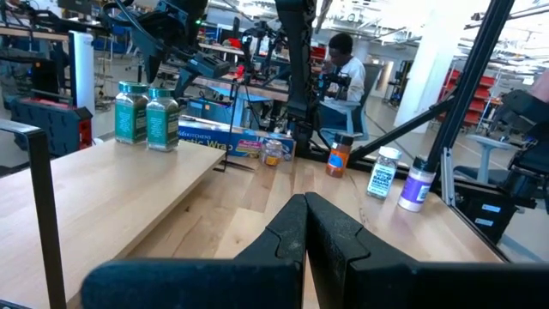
1. Which side of the white lid seen at [389, 153] is the green-lidded spice jar seen at [163, 107] on in the image, left or right?
left
2. Robot gripper fingers open to 0.1 m: is the green-lidded spice jar seen at [163, 107] too wide to fit between them? Return a boolean.
false
